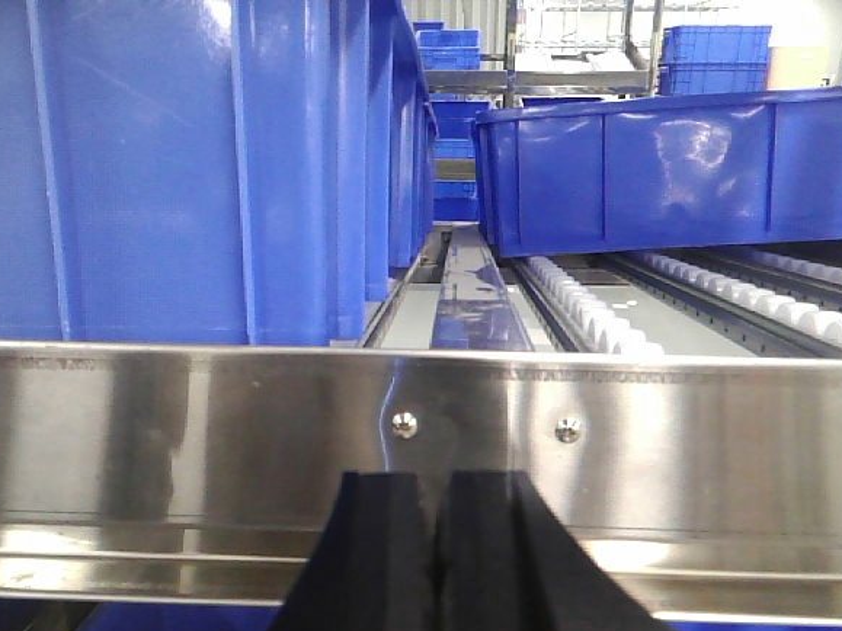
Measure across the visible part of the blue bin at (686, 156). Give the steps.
Actual size ≈ 17.0 cm
Endpoints: (683, 96), (691, 244)
Size in the image = √((691 - 683)² + (244 - 96)²) = 148 px
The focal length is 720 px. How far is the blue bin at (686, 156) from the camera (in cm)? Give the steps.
Depth = focal length · actual size / size in the image = 720 · 17.0 / 148 = 82.7 cm
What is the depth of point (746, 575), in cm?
25.7
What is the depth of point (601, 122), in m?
0.824
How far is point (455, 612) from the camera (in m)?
0.079
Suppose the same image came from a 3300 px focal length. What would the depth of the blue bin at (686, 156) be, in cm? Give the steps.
Depth = focal length · actual size / size in the image = 3300 · 17.0 / 148 = 379.1 cm
